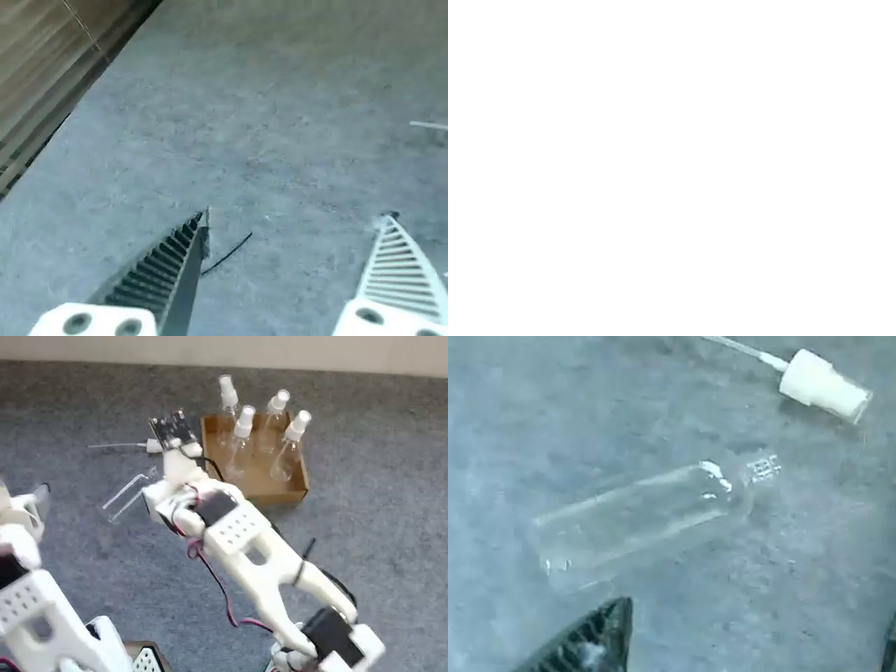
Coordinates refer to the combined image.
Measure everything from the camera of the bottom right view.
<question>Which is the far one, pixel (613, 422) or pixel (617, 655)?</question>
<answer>pixel (613, 422)</answer>
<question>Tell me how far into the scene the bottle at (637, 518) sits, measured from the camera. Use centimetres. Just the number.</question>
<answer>25.3</answer>
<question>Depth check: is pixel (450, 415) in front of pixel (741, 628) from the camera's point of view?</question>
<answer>no</answer>
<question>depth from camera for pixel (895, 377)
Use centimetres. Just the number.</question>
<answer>25.2</answer>
